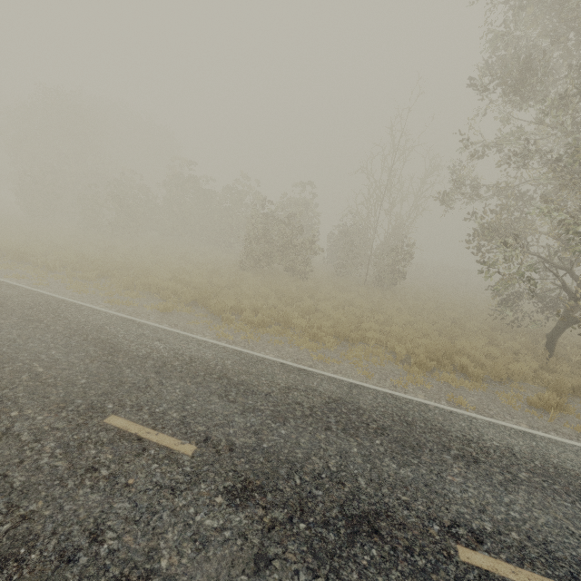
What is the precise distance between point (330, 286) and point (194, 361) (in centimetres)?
1230

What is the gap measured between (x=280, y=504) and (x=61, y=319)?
7.36 meters

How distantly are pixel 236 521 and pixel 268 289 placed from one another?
38.6ft

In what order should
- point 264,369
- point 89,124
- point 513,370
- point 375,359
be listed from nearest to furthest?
point 264,369 < point 375,359 < point 513,370 < point 89,124

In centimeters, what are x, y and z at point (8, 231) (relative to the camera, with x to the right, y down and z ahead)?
(-1659, -350, 1709)

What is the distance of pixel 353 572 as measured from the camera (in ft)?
9.80

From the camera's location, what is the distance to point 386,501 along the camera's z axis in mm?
3854

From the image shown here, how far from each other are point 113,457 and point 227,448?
4.82ft

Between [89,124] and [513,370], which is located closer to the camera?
[513,370]

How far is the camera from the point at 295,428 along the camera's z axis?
4969 mm

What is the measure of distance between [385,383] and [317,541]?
490 centimetres

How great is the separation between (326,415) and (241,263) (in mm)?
14922

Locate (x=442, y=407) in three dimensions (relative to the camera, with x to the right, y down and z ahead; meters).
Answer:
(3.48, 2.67, 6.65)

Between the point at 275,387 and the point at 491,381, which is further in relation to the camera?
the point at 491,381

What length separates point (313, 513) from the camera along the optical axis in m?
3.52

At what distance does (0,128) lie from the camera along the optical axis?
92.2 ft

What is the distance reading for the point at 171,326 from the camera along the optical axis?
28.9 ft

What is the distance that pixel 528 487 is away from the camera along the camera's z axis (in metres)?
4.54

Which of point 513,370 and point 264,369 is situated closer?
point 264,369

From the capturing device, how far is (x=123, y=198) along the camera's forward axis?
878 inches

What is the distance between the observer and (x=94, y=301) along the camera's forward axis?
9.73 metres

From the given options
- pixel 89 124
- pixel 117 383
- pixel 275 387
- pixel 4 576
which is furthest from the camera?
pixel 89 124

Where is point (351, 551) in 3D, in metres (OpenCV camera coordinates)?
(0.67, 2.85, 3.18)
